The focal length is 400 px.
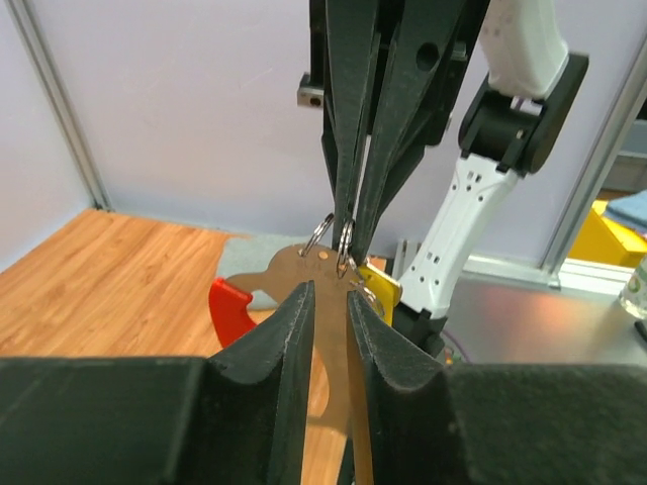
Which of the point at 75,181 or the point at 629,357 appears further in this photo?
the point at 75,181

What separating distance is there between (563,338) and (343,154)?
0.65 meters

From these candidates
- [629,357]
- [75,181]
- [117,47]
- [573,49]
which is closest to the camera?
[573,49]

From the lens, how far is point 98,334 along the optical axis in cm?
63.5

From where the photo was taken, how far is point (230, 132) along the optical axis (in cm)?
77.2

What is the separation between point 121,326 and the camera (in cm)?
64.8

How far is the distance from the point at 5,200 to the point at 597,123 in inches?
41.43

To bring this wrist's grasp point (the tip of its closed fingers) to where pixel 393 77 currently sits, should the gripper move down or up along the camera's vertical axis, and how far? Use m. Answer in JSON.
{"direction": "up", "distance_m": 0.080}

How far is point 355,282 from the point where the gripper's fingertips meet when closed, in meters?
0.01

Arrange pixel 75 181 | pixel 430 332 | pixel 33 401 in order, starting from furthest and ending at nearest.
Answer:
1. pixel 75 181
2. pixel 430 332
3. pixel 33 401

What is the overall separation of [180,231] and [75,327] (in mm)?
283

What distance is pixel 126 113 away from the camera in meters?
0.80

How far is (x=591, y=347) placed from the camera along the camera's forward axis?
0.63m

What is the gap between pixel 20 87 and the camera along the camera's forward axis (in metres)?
0.74

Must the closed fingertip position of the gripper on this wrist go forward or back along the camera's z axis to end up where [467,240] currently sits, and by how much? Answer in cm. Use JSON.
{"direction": "forward", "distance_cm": 30.6}

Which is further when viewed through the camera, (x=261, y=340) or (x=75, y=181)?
(x=75, y=181)

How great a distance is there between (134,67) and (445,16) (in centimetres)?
77.1

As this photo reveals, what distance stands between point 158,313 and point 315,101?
0.58m

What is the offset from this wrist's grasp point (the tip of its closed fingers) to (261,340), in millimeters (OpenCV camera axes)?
(-15, 3, -57)

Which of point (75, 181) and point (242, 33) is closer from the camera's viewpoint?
point (242, 33)

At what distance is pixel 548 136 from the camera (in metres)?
0.42

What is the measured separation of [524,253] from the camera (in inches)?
30.50

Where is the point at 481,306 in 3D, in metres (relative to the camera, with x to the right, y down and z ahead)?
(0.270, 0.108, 0.699)

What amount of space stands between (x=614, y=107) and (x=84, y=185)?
3.465 feet

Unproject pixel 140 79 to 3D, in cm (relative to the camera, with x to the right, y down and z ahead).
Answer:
(-36.3, -31.9, 74.8)

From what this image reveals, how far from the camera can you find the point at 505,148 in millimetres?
430

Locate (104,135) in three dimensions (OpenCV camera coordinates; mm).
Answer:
(-487, -239, 846)
